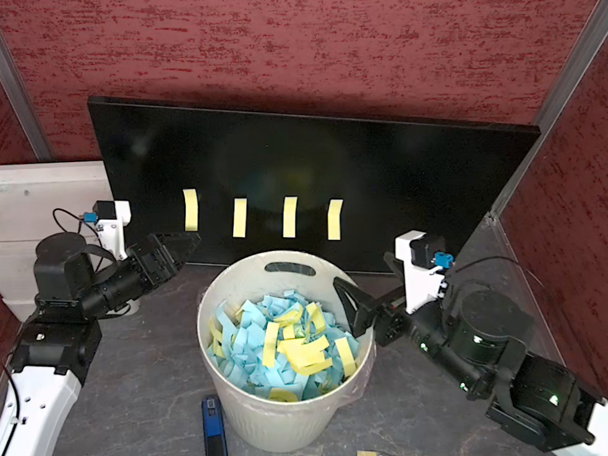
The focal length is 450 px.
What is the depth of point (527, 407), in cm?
44.6
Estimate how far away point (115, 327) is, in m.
0.990
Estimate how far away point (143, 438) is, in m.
0.845
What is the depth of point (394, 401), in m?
0.893
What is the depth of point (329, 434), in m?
0.851
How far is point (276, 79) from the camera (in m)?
0.980
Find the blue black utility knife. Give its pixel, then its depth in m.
(213, 422), 0.830 m
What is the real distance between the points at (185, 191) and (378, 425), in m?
0.575
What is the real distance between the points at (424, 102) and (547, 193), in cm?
36.9
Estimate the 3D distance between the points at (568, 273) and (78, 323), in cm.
100.8
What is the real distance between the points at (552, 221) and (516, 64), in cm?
37.0
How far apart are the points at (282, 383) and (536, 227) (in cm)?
80.3
